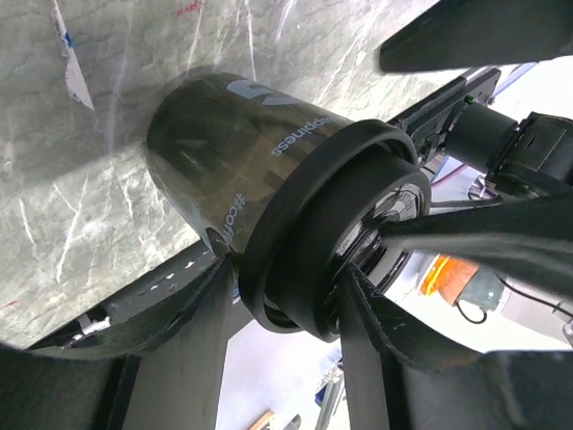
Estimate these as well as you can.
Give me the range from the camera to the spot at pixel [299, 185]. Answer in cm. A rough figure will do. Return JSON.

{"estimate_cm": 12}

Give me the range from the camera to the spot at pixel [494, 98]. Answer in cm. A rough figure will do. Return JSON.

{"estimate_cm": 50}

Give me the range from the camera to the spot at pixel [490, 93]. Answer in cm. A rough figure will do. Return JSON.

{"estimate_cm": 49}

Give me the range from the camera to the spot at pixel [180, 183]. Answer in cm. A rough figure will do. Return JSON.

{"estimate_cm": 16}

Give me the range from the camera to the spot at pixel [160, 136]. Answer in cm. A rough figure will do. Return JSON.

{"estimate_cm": 17}

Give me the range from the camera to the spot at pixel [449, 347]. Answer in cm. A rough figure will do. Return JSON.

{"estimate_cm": 7}

